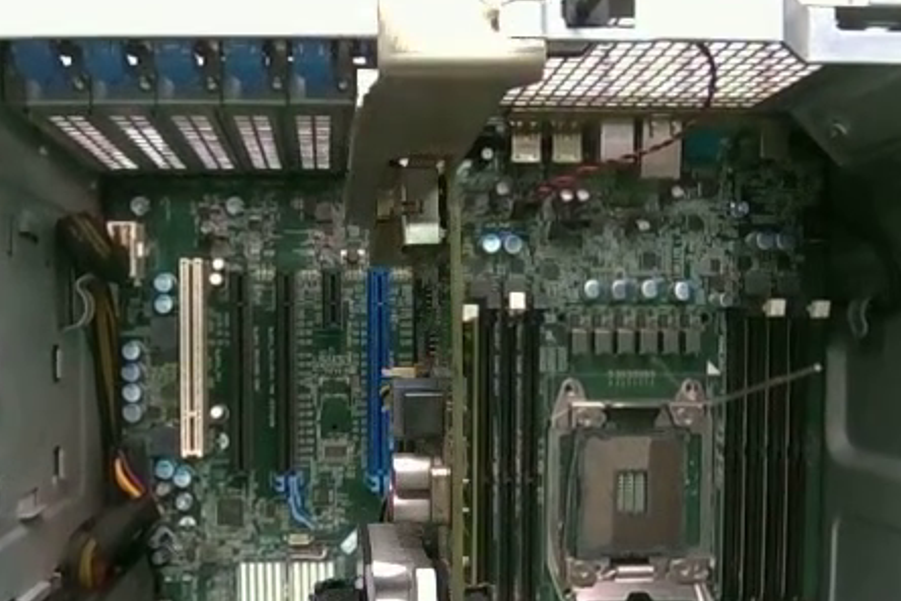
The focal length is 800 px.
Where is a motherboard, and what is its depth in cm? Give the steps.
Position in the image: (644, 346)
Edge pixels: (124, 422), (818, 422)
Span in pixels = 818 - 124 = 694 px
True span: about 31.6 cm
Distance = focal length * true span / span in pixels = 800 * 31.6 / 694 = 36.4 cm
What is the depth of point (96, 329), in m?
0.339
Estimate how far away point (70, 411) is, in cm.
31.5
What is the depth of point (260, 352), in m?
0.358
